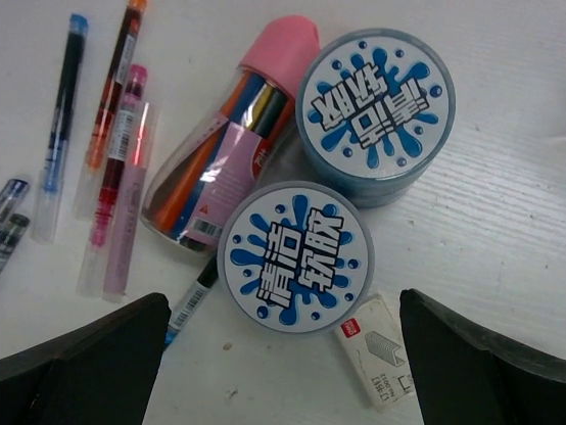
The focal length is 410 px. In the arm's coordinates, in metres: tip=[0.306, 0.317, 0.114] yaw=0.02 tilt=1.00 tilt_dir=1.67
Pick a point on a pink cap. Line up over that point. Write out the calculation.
Pink cap: at (287, 46)
Going straight down, the gripper lands at: (287, 300)
Gap right in the picture ≈ -0.002 m
Gap up in the picture ≈ 0.122 m
Picture right, in the arm's axes = (cos(yaw), sin(yaw)) = (cos(0.02), sin(0.02)) = (1.000, 0.020)
Picture up, in the arm's axes = (-sin(yaw), cos(yaw)) = (-0.020, 1.000)
Move = gap right * picture right + gap up * picture up = -0.002 * (1.000, 0.020) + 0.122 * (-0.020, 1.000) = (-0.004, 0.122) m
New position = tip + move = (0.306, 0.317) + (-0.004, 0.122) = (0.302, 0.439) m
Distance to move = sqrt((-0.004)^2 + 0.122^2) = 0.122 m
Lined up before moving (within 0.02 m)? 0.122 >= 0.02, so no
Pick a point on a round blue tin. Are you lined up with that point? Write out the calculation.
Round blue tin: at (375, 106)
Going straight down, the gripper lands at: (287, 300)
Gap right in the picture ≈ 0.037 m
Gap up in the picture ≈ 0.075 m
Picture right, in the arm's axes = (cos(yaw), sin(yaw)) = (cos(0.02), sin(0.02)) = (1.000, 0.020)
Picture up, in the arm's axes = (-sin(yaw), cos(yaw)) = (-0.020, 1.000)
Move = gap right * picture right + gap up * picture up = 0.037 * (1.000, 0.020) + 0.075 * (-0.020, 1.000) = (0.035, 0.076) m
New position = tip + move = (0.306, 0.317) + (0.035, 0.076) = (0.341, 0.393) m
Distance to move = sqrt(0.035^2 + 0.076^2) = 0.084 m
Lined up (within 0.02 m)? 0.084 >= 0.02, so no
